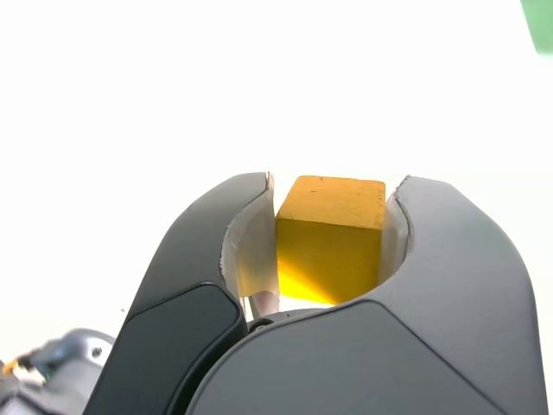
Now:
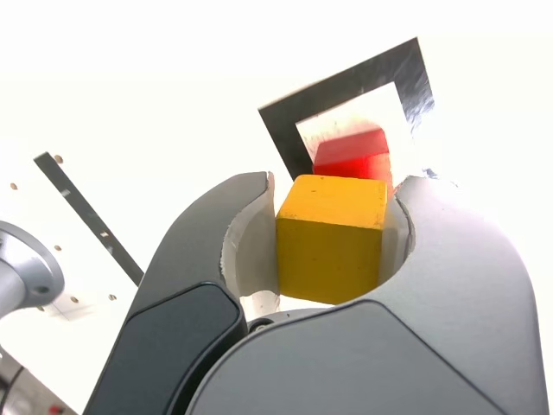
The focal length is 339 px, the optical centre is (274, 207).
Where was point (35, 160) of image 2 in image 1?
hidden
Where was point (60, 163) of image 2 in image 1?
hidden
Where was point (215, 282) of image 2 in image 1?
on the gripper
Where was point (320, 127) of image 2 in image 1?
hidden
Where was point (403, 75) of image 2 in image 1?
hidden
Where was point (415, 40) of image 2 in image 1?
hidden
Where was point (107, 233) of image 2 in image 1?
hidden
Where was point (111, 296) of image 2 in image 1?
hidden
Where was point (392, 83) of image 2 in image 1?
hidden
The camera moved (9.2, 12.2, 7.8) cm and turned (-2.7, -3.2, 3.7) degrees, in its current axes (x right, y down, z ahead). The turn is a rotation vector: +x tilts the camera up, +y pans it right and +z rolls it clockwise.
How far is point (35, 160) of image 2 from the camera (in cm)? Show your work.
Match in image 1: hidden, so can't triangulate
Depth: about 27.1 cm
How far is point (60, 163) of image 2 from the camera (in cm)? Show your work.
Match in image 1: hidden, so can't triangulate
Depth: about 26.7 cm
